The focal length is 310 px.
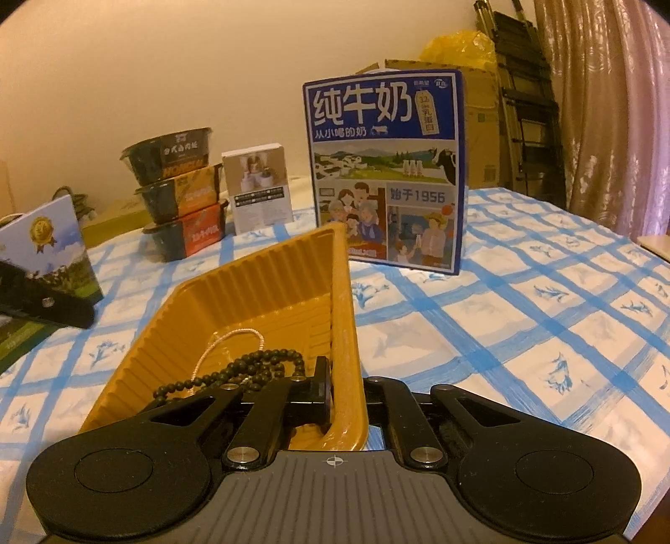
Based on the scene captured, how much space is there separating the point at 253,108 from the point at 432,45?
784 mm

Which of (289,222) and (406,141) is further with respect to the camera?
(289,222)

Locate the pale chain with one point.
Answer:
[235,335]

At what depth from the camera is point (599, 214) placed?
3.858 feet

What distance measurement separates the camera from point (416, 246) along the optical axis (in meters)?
0.425

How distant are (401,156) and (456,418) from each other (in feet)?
1.226

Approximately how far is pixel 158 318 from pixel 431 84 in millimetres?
397

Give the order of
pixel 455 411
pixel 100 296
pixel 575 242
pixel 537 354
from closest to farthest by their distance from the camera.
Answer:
1. pixel 455 411
2. pixel 537 354
3. pixel 100 296
4. pixel 575 242

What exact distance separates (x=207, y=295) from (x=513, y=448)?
0.311 meters

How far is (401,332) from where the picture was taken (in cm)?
31.7

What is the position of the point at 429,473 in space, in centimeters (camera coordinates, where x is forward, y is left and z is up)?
(5.1, -1.9, -3.6)

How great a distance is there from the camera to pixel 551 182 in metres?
1.370

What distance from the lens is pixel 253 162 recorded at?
0.606 meters

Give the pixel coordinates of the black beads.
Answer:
(260, 364)

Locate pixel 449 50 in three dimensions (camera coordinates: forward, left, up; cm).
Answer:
(90.7, -45.6, 94.6)

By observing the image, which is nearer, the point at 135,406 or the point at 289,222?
the point at 135,406

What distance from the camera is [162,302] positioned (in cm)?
42.3

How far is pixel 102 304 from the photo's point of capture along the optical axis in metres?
0.438

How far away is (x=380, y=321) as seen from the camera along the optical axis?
1.102 feet
